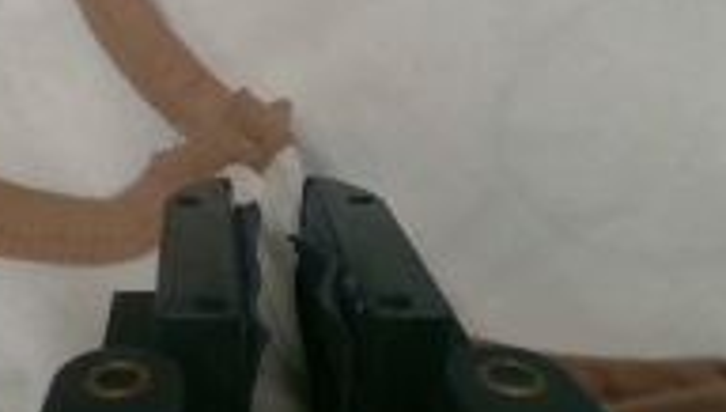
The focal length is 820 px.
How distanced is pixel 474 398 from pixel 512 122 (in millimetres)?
87

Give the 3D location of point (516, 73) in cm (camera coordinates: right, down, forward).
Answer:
(2.6, -2.3, 15.2)

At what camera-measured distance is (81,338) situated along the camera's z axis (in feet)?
0.339

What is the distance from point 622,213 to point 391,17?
0.053 m

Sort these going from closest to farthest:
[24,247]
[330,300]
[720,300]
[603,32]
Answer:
[330,300], [24,247], [720,300], [603,32]

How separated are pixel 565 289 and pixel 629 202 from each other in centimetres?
1.9

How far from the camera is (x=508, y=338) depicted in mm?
132

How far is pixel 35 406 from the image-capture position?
0.095 metres

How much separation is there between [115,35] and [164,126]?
0.076 ft

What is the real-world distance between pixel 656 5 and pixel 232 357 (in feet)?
0.388

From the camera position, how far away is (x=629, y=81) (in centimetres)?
15.2

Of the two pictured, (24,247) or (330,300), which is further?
(24,247)

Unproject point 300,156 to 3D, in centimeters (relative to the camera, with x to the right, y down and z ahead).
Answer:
(-1.1, -0.8, 13.7)

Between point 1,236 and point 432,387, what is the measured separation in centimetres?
7.0

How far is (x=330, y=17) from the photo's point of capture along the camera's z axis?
0.155m

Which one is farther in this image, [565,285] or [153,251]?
[565,285]

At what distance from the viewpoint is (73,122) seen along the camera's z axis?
0.420ft

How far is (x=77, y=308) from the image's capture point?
0.348ft

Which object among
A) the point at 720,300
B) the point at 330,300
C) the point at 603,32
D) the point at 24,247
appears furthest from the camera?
the point at 603,32

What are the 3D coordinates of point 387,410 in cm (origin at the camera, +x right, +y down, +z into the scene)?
(0.2, 1.9, 7.8)

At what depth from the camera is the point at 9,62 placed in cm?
13.5

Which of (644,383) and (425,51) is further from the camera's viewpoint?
(425,51)

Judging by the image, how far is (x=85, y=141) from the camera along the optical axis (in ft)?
0.413
